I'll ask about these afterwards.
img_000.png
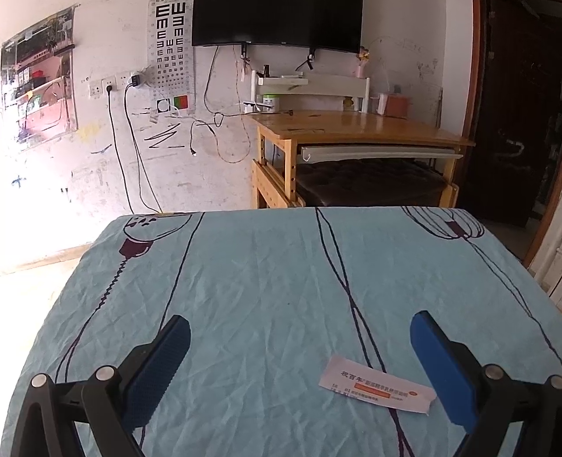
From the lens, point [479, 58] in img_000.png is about 1230 mm away.
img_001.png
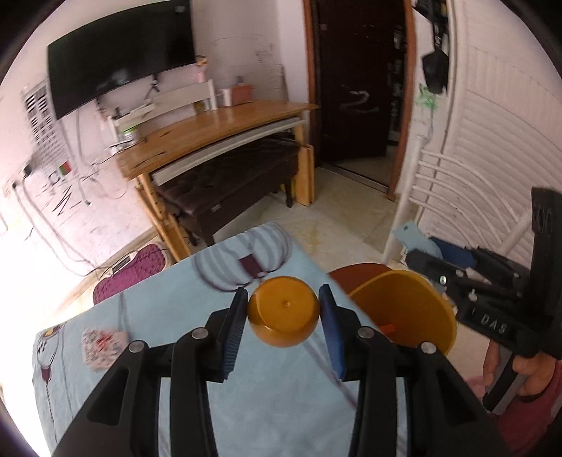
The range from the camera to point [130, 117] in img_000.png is 1210 mm.
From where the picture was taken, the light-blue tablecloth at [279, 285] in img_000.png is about 247 mm away.
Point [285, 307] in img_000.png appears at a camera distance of 223 mm.
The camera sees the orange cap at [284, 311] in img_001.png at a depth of 98 mm.
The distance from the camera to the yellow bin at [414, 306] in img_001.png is 391 mm.
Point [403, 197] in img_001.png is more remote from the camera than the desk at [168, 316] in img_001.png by 292 mm.
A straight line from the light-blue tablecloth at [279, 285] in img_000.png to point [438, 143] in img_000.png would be 1287 mm long.
